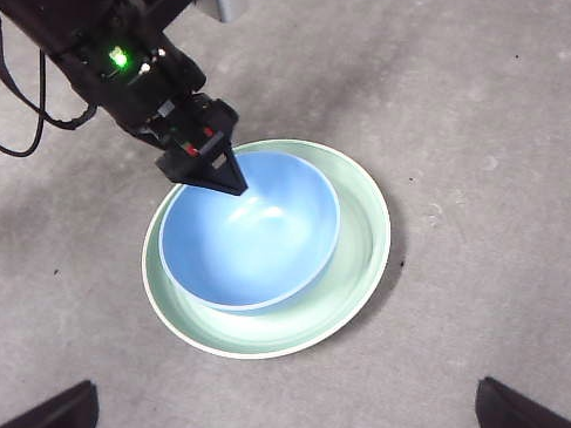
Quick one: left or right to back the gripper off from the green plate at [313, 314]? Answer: left
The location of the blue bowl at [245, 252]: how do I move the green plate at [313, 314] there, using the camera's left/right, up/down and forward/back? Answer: 55 millimeters left, 49 millimeters up, 35 millimeters forward
